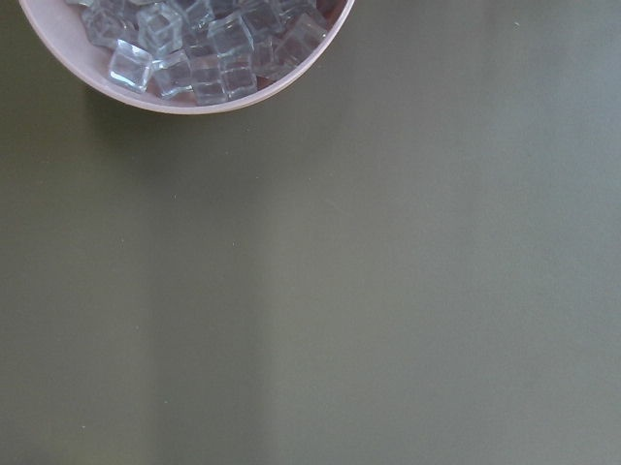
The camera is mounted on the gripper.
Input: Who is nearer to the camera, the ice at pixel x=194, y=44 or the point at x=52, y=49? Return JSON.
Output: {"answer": "point at x=52, y=49"}
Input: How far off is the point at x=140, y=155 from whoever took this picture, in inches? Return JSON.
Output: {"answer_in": 13.6}
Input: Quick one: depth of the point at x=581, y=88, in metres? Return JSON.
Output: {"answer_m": 0.334}
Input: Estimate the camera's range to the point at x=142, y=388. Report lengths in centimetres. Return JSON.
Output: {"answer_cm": 36.0}
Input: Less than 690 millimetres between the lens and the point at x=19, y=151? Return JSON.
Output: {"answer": true}
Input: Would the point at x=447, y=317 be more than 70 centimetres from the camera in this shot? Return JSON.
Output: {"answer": false}
